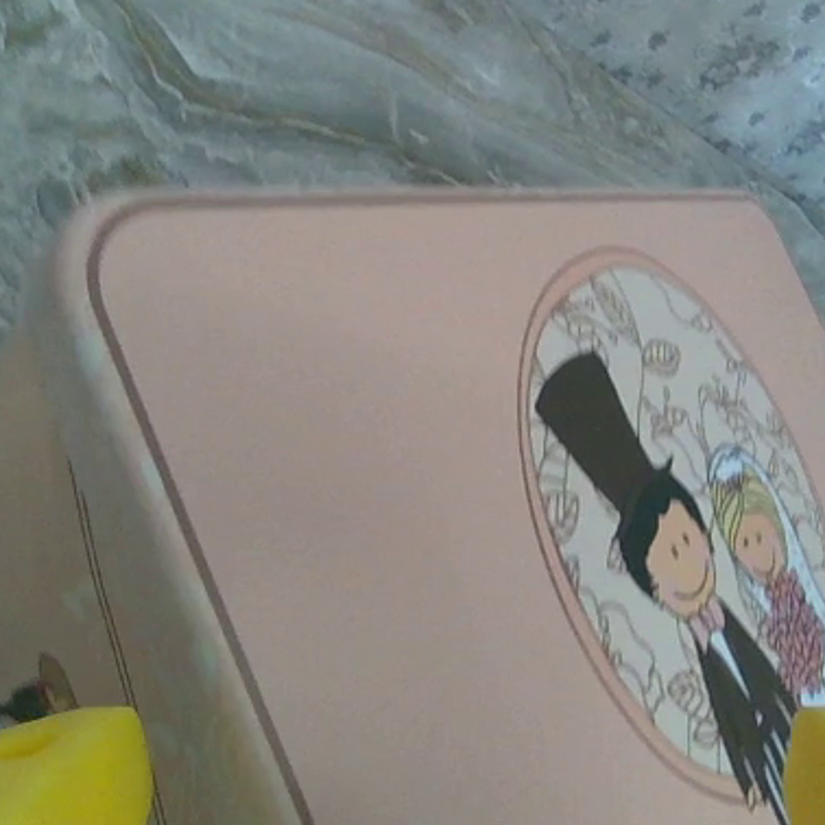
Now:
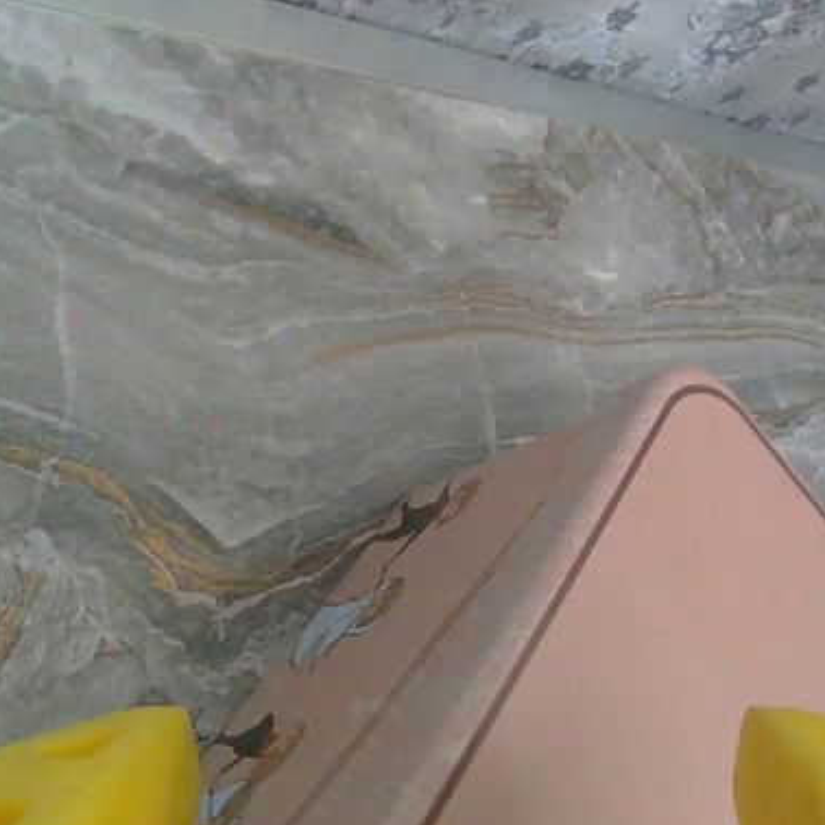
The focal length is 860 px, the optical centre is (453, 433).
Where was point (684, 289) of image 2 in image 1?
[550, 118]
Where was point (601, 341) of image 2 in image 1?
[483, 113]
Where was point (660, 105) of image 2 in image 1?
[545, 30]
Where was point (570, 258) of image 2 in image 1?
[465, 56]
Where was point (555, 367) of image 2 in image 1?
[446, 108]
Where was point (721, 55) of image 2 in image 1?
out of view
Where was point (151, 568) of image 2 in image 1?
[141, 55]
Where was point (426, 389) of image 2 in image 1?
[349, 68]
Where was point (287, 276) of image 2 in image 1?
out of view
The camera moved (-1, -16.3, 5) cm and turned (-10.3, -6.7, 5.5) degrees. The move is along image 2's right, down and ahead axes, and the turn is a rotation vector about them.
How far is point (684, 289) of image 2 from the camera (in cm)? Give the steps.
In image 1: (550, 118)
Lens distortion: small
With the camera's turn undone = (550, 118) rotated by (10.3, 6.7, -5.5) degrees = (625, -95)
Shift in y = -95 - 289 = -384 px
Pixels from centre = -95 - 433 = -528 px
Depth = (focal length * move down - pixels from centre * move ahead) / shift = (860 * (-16.3) - (-528) * 5) / (-384) = (-14018 - (-2640)) / (-384) = -11378 / (-384) = 29.6 cm
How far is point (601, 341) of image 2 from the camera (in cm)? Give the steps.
In image 1: (483, 113)
Lens distortion: small
With the camera's turn undone = (483, 113) rotated by (10.3, 6.7, -5.5) degrees = (550, -89)
Shift in y = -89 - 341 = -430 px
Pixels from centre = -89 - 433 = -522 px
Depth = (focal length * move down - pixels from centre * move ahead) / shift = (860 * (-16.3) - (-522) * 5) / (-430) = (-14018 - (-2610)) / (-430) = -11408 / (-430) = 26.5 cm
